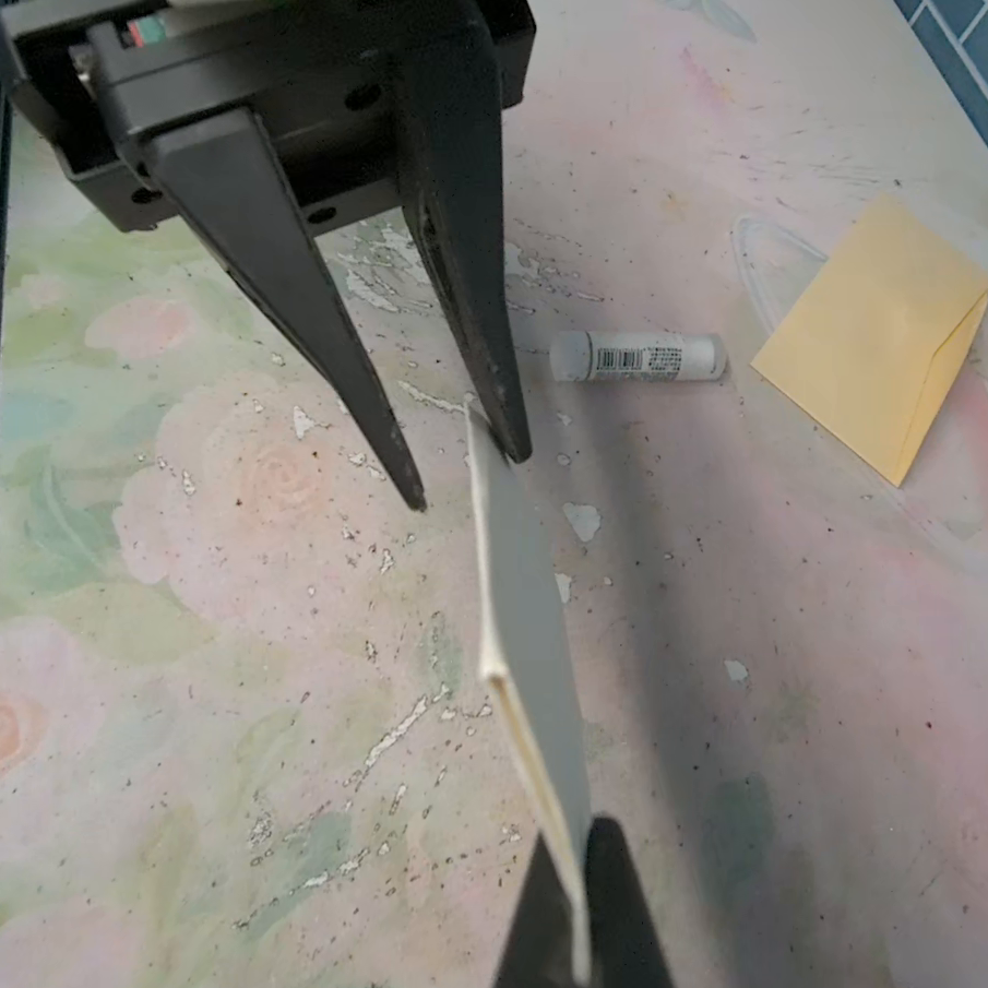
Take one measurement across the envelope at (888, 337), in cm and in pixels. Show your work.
True size ≈ 10.9 cm
Opposite edges: (812, 281), (952, 384)
Size in the image = sqrt((952 - 812)^2 + (384 - 281)^2) = 174 px
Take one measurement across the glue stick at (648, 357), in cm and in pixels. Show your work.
True size ≈ 10.3 cm
Opposite edges: (547, 357), (726, 357)
Size in the image = 726 - 547 = 179 px
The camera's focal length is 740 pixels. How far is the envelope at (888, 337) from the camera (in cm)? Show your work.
Depth = focal length * true size / size in the image = 740 * 10.9 / 174 = 46.4 cm
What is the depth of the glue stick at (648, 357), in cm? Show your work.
Depth = focal length * true size / size in the image = 740 * 10.3 / 179 = 42.6 cm
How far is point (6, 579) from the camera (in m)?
0.29
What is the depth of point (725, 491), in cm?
40.4
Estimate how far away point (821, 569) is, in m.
0.40
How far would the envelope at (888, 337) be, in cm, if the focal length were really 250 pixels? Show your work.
Depth = focal length * true size / size in the image = 250 * 10.9 / 174 = 15.7 cm
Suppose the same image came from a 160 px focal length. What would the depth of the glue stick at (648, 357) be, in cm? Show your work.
Depth = focal length * true size / size in the image = 160 * 10.3 / 179 = 9.2 cm
